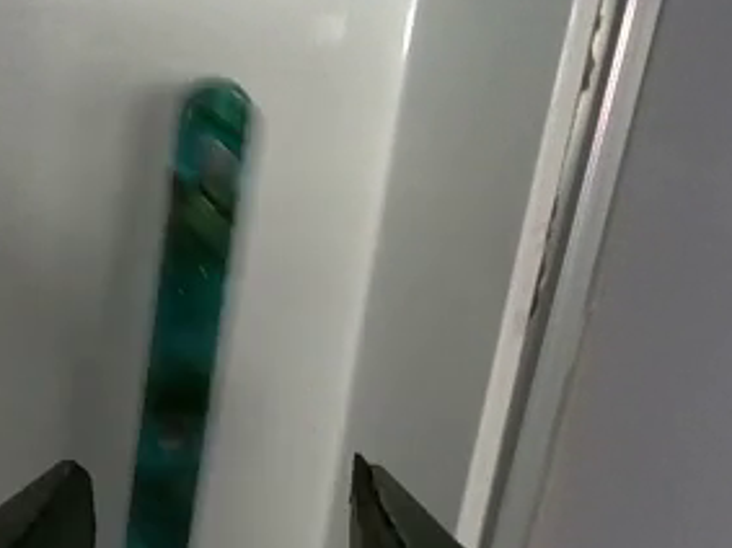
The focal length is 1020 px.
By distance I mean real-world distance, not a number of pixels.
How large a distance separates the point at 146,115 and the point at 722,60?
162 millimetres

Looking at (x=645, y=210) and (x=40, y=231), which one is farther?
(x=645, y=210)

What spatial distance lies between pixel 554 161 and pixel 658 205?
0.392 feet

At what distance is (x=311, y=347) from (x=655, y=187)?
0.125 metres

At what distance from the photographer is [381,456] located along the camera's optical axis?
210mm

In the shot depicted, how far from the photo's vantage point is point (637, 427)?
0.934 feet

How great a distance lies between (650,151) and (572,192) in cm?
4.1

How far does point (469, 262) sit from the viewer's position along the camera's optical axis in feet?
0.615

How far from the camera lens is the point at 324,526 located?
0.220m

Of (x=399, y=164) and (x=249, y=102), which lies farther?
(x=399, y=164)

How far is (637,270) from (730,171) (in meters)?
0.037

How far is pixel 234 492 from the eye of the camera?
0.673 ft

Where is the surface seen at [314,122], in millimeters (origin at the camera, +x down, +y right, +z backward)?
(-28, -10, -193)

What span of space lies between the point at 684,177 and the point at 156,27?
6.34 inches

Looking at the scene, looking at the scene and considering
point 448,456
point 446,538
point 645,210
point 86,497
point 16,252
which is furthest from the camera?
point 645,210

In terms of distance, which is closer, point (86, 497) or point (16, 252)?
point (86, 497)

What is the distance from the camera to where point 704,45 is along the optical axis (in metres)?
0.275

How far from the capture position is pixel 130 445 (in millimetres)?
189

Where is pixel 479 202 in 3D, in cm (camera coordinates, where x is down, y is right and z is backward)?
(-1.2, 2.0, -18.6)

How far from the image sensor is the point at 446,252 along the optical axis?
19.3 centimetres

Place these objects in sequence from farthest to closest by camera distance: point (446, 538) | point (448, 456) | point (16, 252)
point (448, 456)
point (16, 252)
point (446, 538)

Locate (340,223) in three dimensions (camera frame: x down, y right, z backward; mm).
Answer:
(-10, -5, -203)

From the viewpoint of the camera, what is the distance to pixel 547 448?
0.964 ft
